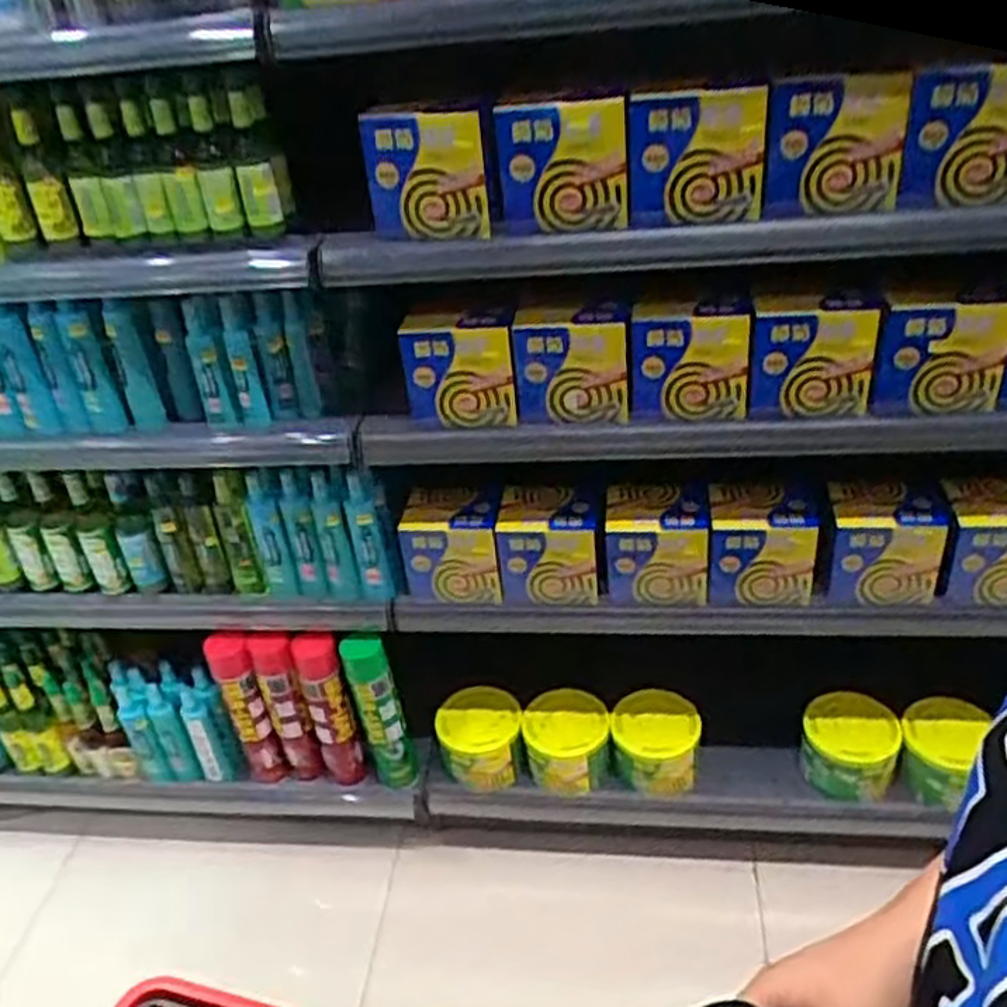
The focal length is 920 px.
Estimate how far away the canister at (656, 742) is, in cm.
141.4
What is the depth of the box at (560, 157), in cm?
93.6
